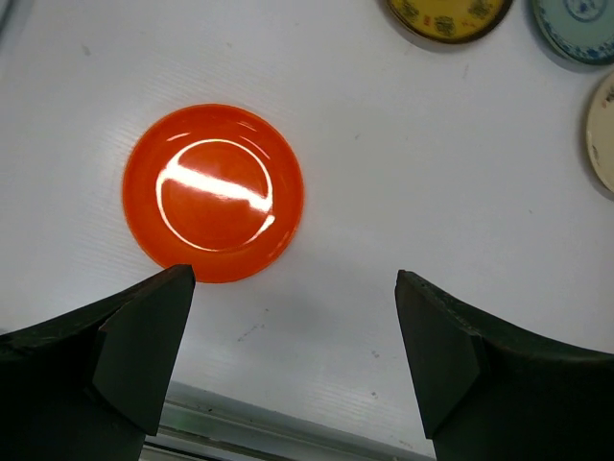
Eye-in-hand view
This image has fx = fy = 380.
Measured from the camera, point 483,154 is 382 mm away.
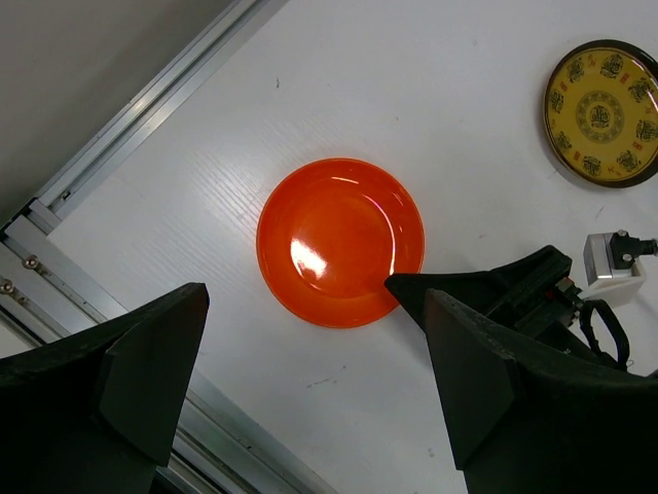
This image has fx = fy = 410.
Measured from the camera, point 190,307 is 135 mm away.
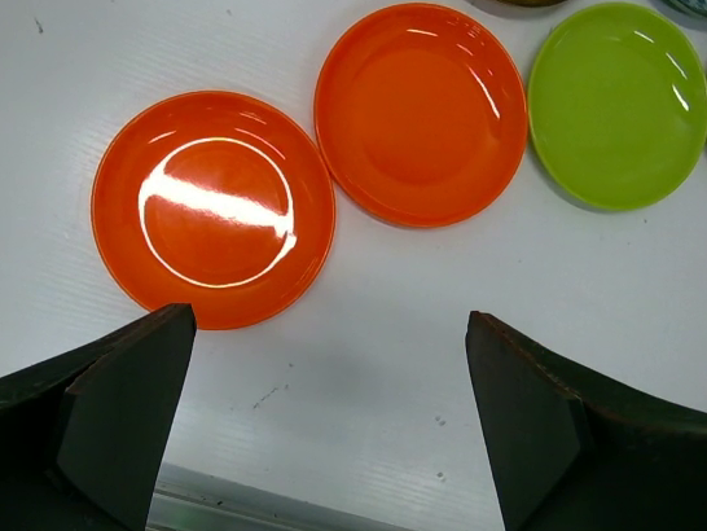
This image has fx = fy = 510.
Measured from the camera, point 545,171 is 379 mm away.
